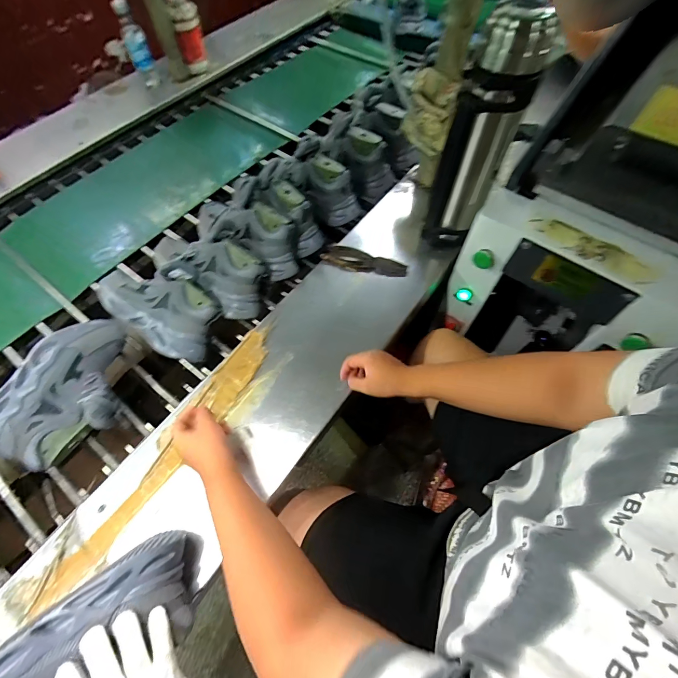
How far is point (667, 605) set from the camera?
15.9 centimetres

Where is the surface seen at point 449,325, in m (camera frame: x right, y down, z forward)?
(0.309, -0.039, 0.963)

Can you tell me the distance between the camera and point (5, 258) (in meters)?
0.872

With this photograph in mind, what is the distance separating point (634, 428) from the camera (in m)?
0.263

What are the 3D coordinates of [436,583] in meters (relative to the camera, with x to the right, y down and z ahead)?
(0.132, 0.332, 0.468)

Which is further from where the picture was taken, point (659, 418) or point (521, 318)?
point (521, 318)

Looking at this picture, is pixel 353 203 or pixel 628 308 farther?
pixel 353 203

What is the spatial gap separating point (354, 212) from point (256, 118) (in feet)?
2.010

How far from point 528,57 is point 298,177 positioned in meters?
0.514

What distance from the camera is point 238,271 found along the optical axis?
0.722 metres

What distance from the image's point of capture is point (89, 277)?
0.843 m

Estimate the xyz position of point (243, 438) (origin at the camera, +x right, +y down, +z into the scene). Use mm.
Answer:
(-172, 179, 616)

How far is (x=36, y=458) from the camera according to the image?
1.920 feet

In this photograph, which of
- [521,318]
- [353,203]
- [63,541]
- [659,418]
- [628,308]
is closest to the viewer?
[659,418]

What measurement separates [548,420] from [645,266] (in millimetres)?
362

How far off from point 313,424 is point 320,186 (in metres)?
0.574

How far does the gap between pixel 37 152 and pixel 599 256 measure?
59.35 inches

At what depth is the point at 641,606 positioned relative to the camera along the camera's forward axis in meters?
0.164

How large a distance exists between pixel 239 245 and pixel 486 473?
0.648 m

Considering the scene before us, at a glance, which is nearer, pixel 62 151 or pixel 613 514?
pixel 613 514

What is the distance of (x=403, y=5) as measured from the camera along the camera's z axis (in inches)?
56.27

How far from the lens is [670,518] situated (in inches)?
7.44

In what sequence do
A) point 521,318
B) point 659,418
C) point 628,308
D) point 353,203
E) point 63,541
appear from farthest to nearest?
point 521,318 > point 353,203 > point 628,308 > point 63,541 > point 659,418
